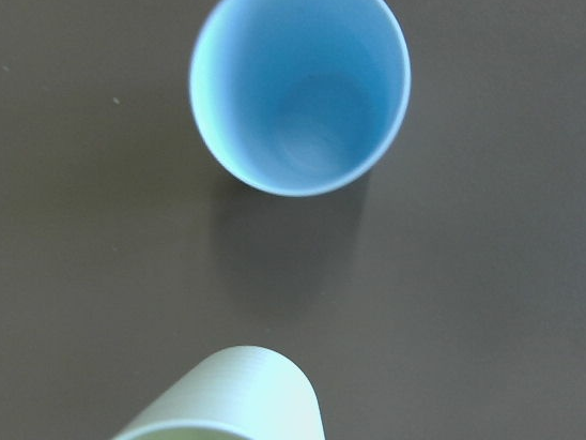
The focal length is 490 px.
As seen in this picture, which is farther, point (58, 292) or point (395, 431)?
point (58, 292)

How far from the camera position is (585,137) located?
231 millimetres

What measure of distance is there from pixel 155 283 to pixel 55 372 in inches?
3.31

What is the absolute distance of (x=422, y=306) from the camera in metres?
0.246

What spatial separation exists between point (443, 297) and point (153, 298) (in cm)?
15.4

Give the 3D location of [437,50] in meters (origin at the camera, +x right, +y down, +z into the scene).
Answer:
(0.070, -0.081, 0.242)

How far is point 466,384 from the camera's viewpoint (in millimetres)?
243

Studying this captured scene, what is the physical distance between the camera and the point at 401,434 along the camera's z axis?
0.249 meters

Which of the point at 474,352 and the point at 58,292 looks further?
the point at 58,292

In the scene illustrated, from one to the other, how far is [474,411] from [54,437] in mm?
237

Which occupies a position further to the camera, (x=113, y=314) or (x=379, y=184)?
(x=113, y=314)

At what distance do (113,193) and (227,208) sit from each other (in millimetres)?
66

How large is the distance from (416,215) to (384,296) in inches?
1.70

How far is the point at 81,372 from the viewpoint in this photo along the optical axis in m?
0.281

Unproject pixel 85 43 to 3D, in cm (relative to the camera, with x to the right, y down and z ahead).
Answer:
(-11.5, -9.8, 27.5)

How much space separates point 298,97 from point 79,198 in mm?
136

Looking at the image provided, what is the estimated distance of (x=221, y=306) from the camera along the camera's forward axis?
265 millimetres

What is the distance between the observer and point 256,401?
0.143m

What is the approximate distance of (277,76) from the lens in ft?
0.783

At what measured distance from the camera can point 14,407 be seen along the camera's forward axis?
0.290m

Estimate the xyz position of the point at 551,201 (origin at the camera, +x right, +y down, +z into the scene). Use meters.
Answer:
(0.121, -0.008, 0.234)
